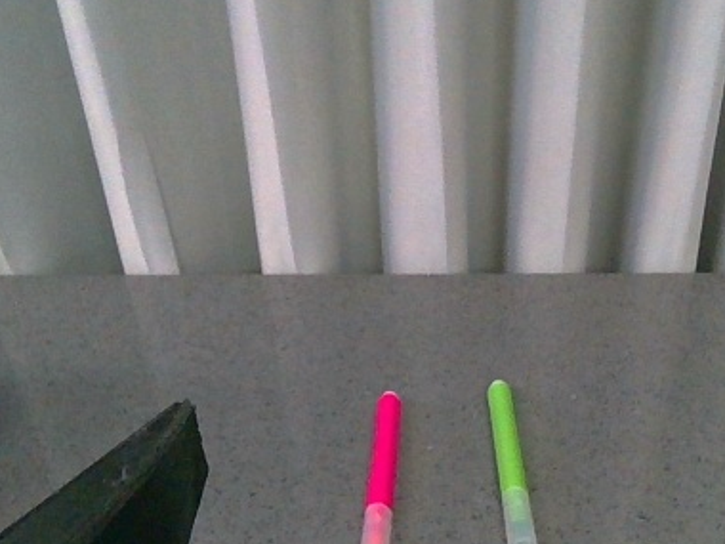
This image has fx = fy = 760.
From the hand's current position, the pink pen is to the left.
Looking through the camera, the pink pen is about 44 centimetres away.
To grasp the green marker, the jaws have to slide right.
